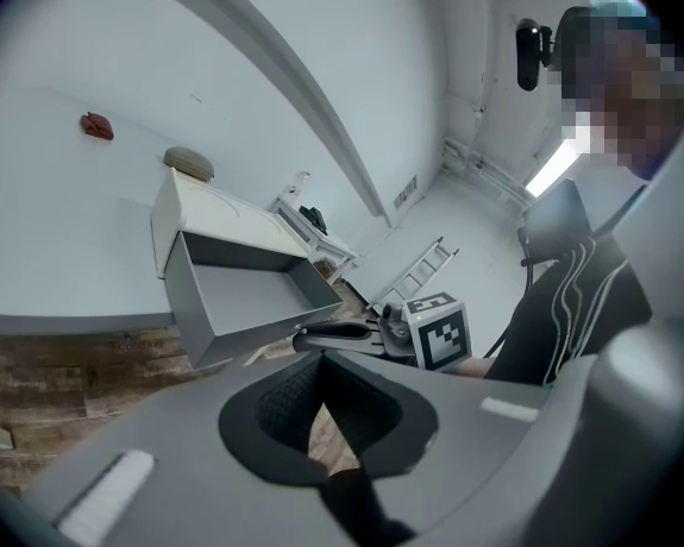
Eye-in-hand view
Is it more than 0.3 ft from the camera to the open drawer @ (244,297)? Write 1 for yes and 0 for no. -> 1
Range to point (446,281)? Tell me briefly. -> Around 10.0 ft.
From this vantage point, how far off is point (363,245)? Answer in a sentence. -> I'd say 11.1 ft.
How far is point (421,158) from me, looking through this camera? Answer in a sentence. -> The depth is 7.4 ft.
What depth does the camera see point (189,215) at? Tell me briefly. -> Estimated at 0.5 ft.
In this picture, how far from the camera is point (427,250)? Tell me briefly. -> Approximately 10.4 ft.
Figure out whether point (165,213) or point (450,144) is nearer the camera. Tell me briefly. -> Should be point (165,213).
